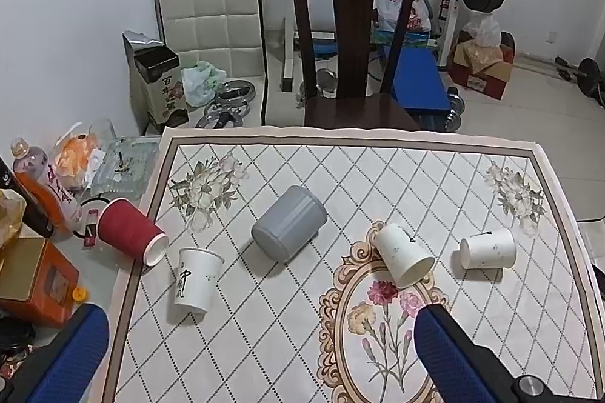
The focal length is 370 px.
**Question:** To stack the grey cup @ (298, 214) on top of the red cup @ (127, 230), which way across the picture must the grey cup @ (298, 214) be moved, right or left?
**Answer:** left

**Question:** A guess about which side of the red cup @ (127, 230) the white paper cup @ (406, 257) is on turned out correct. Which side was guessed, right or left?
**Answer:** right

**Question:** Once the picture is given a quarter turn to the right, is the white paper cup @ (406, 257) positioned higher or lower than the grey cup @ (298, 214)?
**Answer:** lower

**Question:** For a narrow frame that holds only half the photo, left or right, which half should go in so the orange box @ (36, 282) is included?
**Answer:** left

